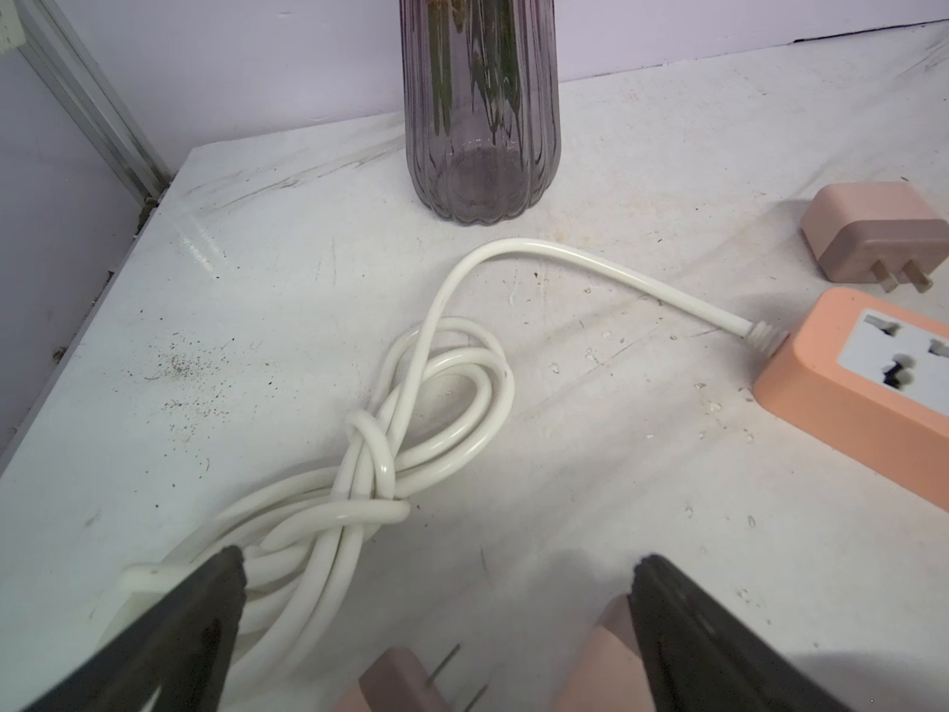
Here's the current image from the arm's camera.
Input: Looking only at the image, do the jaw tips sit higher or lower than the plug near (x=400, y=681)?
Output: higher
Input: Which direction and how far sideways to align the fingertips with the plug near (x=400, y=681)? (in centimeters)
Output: 1.3 left
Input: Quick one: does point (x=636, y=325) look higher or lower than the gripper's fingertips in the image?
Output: higher
